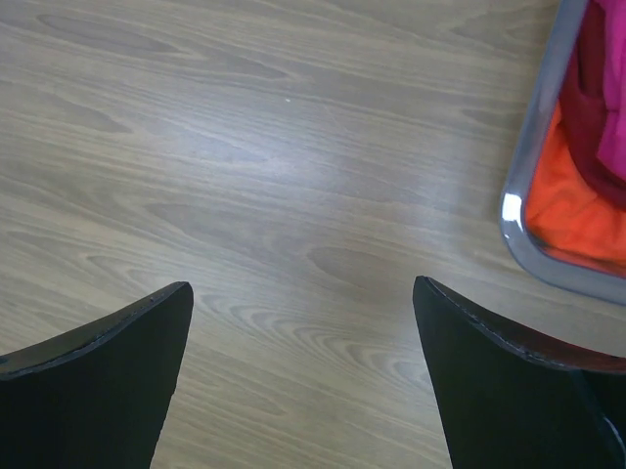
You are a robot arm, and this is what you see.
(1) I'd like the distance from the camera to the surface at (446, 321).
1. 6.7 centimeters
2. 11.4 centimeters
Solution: 2.
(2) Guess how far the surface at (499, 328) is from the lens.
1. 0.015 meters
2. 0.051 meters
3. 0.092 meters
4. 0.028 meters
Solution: 3.
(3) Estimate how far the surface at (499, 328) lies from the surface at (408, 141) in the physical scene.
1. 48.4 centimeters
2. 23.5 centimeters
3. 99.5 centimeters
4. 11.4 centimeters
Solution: 2.
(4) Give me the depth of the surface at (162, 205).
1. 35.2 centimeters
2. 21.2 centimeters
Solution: 1.
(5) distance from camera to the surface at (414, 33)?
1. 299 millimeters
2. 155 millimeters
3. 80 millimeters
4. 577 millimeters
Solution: 1.
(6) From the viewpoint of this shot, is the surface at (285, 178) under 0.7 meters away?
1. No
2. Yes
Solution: 2.
